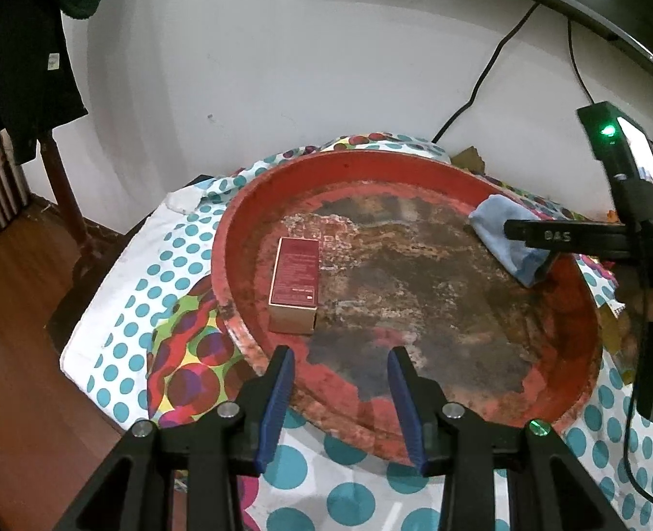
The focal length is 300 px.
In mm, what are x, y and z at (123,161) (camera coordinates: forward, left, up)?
(717, 629, 323)

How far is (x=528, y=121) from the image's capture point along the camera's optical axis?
1.104 ft

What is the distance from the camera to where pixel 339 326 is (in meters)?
0.193

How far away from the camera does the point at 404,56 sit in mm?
353

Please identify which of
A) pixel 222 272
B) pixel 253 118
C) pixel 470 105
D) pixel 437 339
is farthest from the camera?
pixel 253 118

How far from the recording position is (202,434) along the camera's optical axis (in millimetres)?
64

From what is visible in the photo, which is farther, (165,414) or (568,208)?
(568,208)

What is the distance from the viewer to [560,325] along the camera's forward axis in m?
0.201

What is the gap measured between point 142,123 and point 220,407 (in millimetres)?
804

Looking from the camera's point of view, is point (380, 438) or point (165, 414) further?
point (165, 414)

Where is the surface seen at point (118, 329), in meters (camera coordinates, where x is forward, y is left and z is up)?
(0.327, 0.286, -0.085)

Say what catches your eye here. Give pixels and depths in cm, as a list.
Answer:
- light blue sock (493, 215): 25.9 cm
- dark red box (294, 281): 17.9 cm
- worn round red tray (582, 327): 17.7 cm

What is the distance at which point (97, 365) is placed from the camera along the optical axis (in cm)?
28.4

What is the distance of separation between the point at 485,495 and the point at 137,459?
8.2 cm

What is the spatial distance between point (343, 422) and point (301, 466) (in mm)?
45

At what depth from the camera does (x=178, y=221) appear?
1.632 feet

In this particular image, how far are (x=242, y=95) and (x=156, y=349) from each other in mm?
488

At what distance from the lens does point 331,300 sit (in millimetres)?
209
